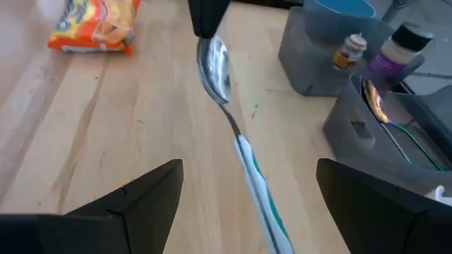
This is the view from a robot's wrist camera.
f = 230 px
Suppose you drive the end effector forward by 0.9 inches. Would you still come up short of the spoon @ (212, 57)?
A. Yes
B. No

A. Yes

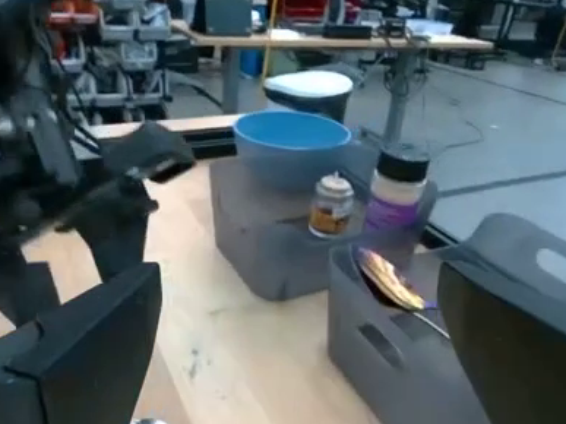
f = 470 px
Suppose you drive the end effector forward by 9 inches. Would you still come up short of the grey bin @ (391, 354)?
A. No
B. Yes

A. No

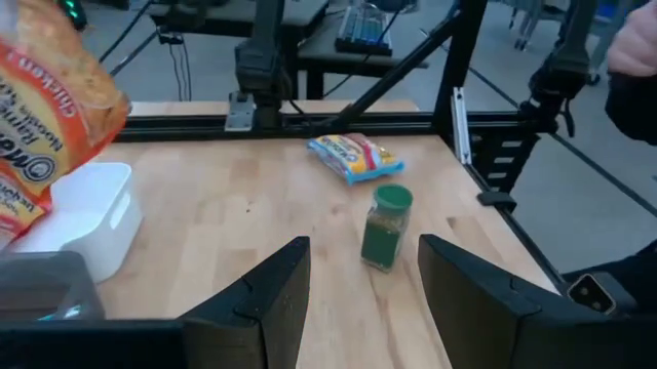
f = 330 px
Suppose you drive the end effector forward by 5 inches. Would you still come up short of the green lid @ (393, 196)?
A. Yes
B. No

A. Yes

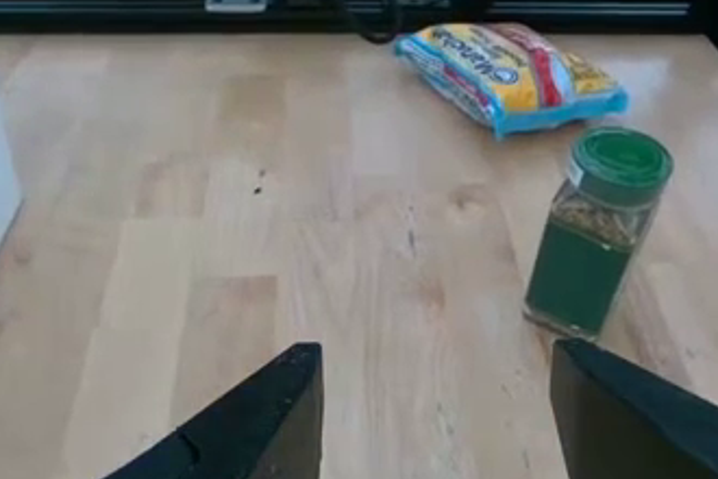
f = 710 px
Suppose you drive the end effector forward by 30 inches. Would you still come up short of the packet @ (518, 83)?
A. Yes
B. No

B. No

